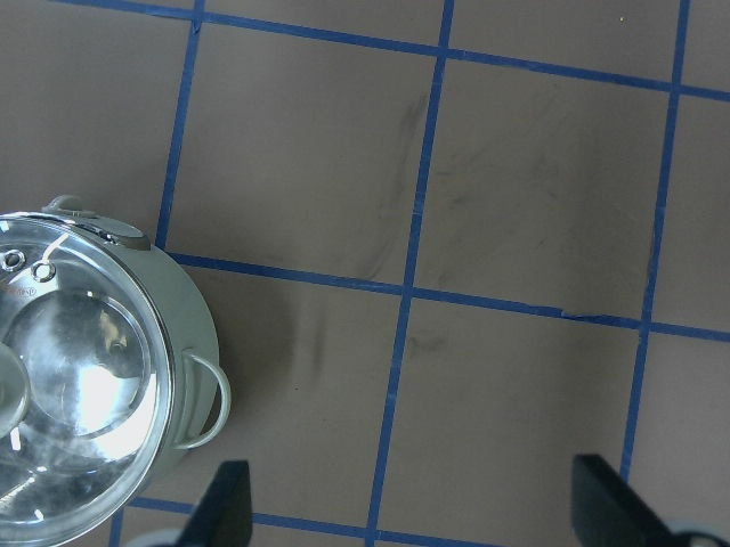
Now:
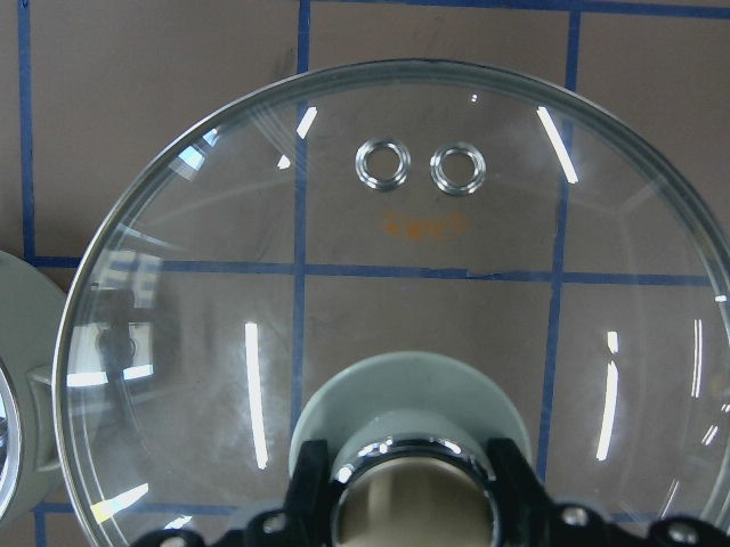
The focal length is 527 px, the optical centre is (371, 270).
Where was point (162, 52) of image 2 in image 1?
[310, 86]
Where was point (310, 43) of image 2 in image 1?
[442, 94]
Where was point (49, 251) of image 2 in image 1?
[178, 249]
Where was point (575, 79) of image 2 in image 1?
[671, 150]
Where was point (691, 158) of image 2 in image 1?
out of view
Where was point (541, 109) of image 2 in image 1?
moved
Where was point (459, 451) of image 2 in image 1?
out of view
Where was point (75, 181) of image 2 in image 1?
[214, 188]
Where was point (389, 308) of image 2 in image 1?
[487, 337]
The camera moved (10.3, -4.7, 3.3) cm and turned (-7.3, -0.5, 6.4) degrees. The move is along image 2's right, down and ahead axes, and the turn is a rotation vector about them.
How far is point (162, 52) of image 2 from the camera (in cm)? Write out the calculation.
Same point in image 1: (310, 86)
Lens distortion: small
Corrected for the turn = (310, 86) rotated by (7.3, 0.5, -6.4) degrees = (286, 15)
Parallax in x = 286 - 162 = 124 px
Pixels from centre = 286 - 371 = -85 px
Depth = (focal length · move right - pixels from centre · move ahead) / parallax = (527 · 10.3 - (-85) · 3.3) / 124 = (5428.1 - (-280.5)) / 124 = 5708.6 / 124 = 46.0 cm
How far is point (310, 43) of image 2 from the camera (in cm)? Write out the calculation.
Same point in image 1: (442, 94)
Lens distortion: small
Corrected for the turn = (442, 94) rotated by (7.3, 0.5, -6.4) degrees = (426, 8)
Parallax in x = 426 - 310 = 116 px
Pixels from centre = 426 - 371 = 55 px
Depth = (focal length · move right - pixels from centre · move ahead) / parallax = (527 · 10.3 - 55 · 3.3) / 116 = (5428.1 - 181.5) / 116 = 5246.6 / 116 = 45.2 cm
